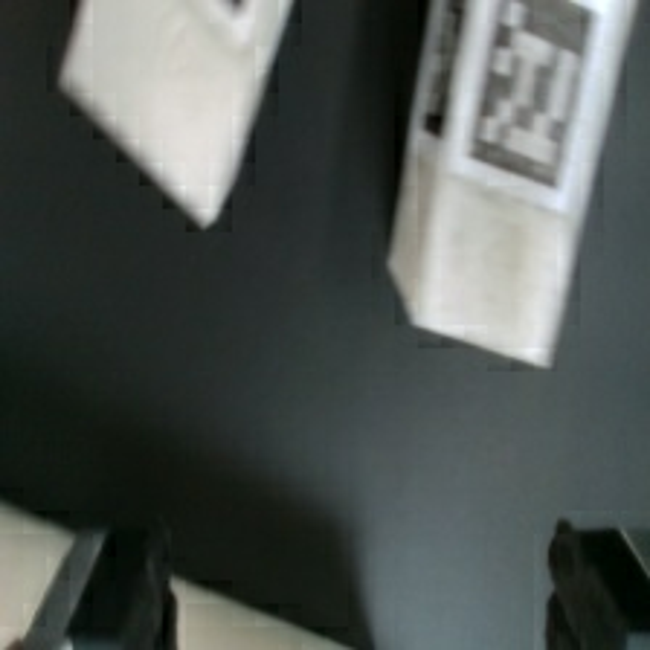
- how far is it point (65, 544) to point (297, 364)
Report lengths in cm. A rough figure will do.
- Approximately 7 cm
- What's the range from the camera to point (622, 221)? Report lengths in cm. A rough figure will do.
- Approximately 13 cm
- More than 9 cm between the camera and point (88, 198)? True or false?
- True
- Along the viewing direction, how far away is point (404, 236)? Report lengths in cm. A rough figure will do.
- Approximately 11 cm
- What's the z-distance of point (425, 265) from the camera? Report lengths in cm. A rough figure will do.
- Approximately 9 cm
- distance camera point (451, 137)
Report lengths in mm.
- Approximately 91 mm
